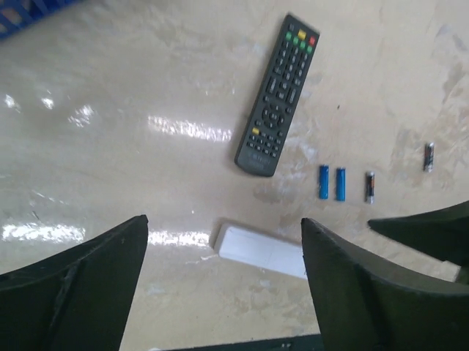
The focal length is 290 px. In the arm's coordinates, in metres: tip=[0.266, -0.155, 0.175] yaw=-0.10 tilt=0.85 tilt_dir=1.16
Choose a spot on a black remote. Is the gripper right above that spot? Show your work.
Black remote: pixel (258, 153)
Spot straight below the gripper: (177, 194)
Gap right in the picture ≈ 0.082 m
Gap up in the picture ≈ 0.043 m
Picture right, in the arm's axes = (cos(yaw), sin(yaw)) = (cos(-0.10), sin(-0.10)) = (0.995, -0.100)
Picture up, in the arm's axes = (-sin(yaw), cos(yaw)) = (0.100, 0.995)
Move = gap right × picture right + gap up × picture up = 0.082 × (0.995, -0.100) + 0.043 × (0.100, 0.995) = (0.086, 0.035) m
New position = tip + move = (0.266, -0.155) + (0.086, 0.035) = (0.352, -0.120) m
Length of the move = √(0.086² + 0.035²) = 0.093 m
Lined up (within 0.02 m)? 0.093 ≥ 0.02, so no
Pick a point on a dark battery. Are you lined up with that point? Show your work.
Dark battery: pixel (430, 145)
Spot straight below the gripper: (177, 194)
Gap right in the picture ≈ 0.373 m
Gap up in the picture ≈ 0.063 m
Picture right, in the arm's axes = (cos(yaw), sin(yaw)) = (cos(-0.10), sin(-0.10)) = (0.995, -0.100)
Picture up, in the arm's axes = (-sin(yaw), cos(yaw)) = (0.100, 0.995)
Move = gap right × picture right + gap up × picture up = 0.373 × (0.995, -0.100) + 0.063 × (0.100, 0.995) = (0.377, 0.025) m
New position = tip + move = (0.266, -0.155) + (0.377, 0.025) = (0.643, -0.130) m
Length of the move = √(0.377² + 0.025²) = 0.378 m
Lined up (within 0.02 m)? 0.378 ≥ 0.02, so no
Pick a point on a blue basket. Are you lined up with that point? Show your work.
Blue basket: pixel (17, 17)
Spot straight below the gripper: (177, 194)
Gap right in the picture ≈ -0.128 m
Gap up in the picture ≈ 0.146 m
Picture right, in the arm's axes = (cos(yaw), sin(yaw)) = (cos(-0.10), sin(-0.10)) = (0.995, -0.100)
Picture up, in the arm's axes = (-sin(yaw), cos(yaw)) = (0.100, 0.995)
Move = gap right × picture right + gap up × picture up = -0.128 × (0.995, -0.100) + 0.146 × (0.100, 0.995) = (-0.113, 0.158) m
New position = tip + move = (0.266, -0.155) + (-0.113, 0.158) = (0.153, 0.003) m
Length of the move = √((-0.113)² + 0.158²) = 0.194 m
Lined up (within 0.02 m)? 0.194 ≥ 0.02, so no
